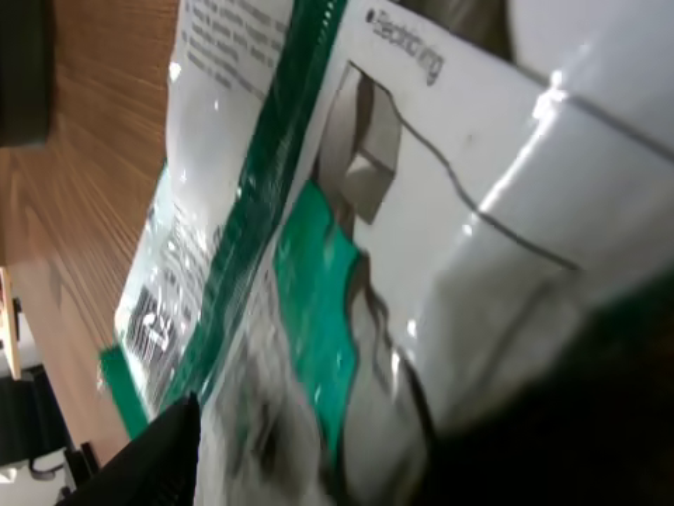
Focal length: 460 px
[request] Quick sanity check: the point at (412, 40) more than 140 mm out from the camera?
[A] No
[B] Yes
[reply] [A] No
[request] Quick sanity check: the point at (327, 413) more than 120 mm out from the camera?
[A] No
[B] Yes
[reply] [A] No
[request] Quick sanity check: the point at (110, 87) more than 400 mm out from the camera?
[A] No
[B] Yes
[reply] [A] No
[request] Quick sanity check: the point at (211, 236) more than 75 mm out from the camera?
[A] Yes
[B] No
[reply] [A] Yes
[request] Quick sanity check: the point at (111, 235) more than 500 mm out from the camera?
[A] Yes
[B] No
[reply] [B] No
[request] Quick sanity check: the point at (59, 121) more than 140 mm out from the camera?
[A] No
[B] Yes
[reply] [B] Yes
[request] Let me know whether the point at (379, 287) is farther from the camera than 40 mm.
[A] Yes
[B] No
[reply] [A] Yes
